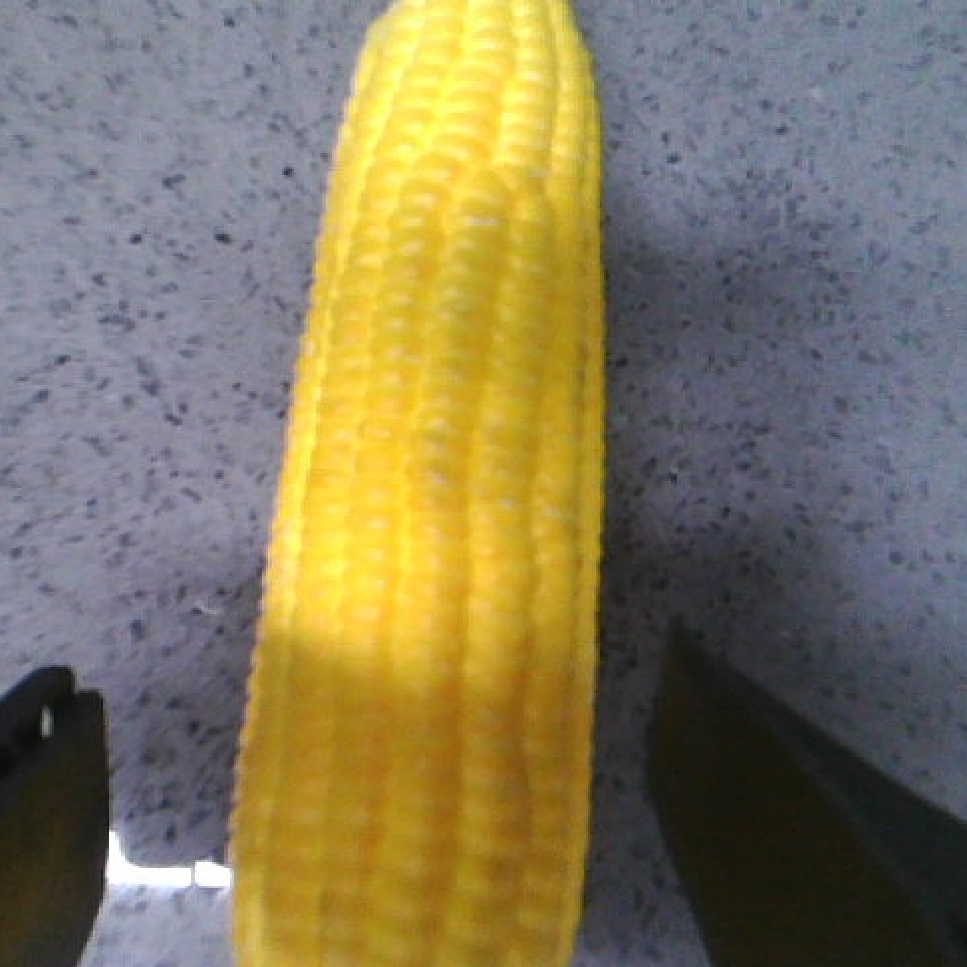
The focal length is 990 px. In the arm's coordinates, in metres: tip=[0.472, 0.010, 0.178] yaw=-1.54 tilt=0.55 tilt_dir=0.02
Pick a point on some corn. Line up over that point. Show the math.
Corn: pixel (411, 814)
Spot straight below the gripper: (378, 724)
Offset right in the picture ≈ 0.004 m
Offset up in the picture ≈ -0.011 m
Picture right, in the arm's axes = (cos(yaw), sin(yaw)) = (cos(-1.54), sin(-1.54)) = (0.031, -1.000)
Picture up, in the arm's axes = (-sin(yaw), cos(yaw)) = (1.000, 0.031)
Move = offset right * picture right + offset up * picture up = 0.004 * (0.031, -1.000) + (-0.011) * (1.000, 0.031) = (-0.011, -0.004) m
New position = tip + move = (0.472, 0.010) + (-0.011, -0.004) = (0.461, 0.006) m
Distance to move = sqrt((-0.011)^2 + (-0.004)^2) = 0.012 m
Lined up before the move (within 0.02 m)? 0.012 < 0.02, so yes
